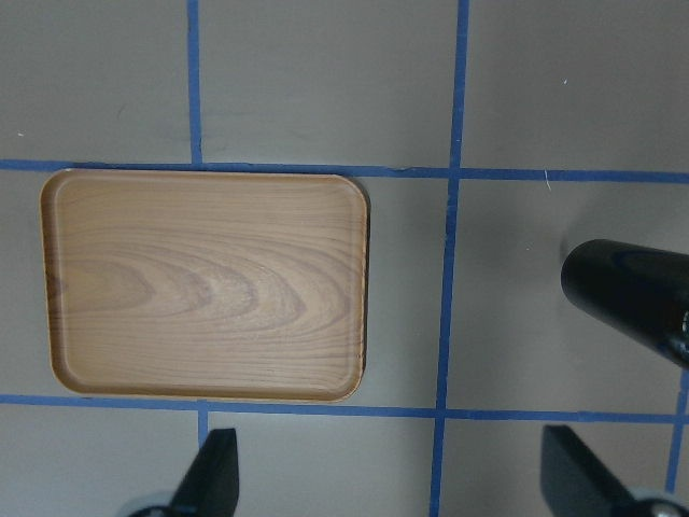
the tray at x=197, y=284 ahead of fingertips along the approach axis (meters)	0.330
the tray side-to-side offset from the gripper axis (meters; use signs: + is right)	-0.160
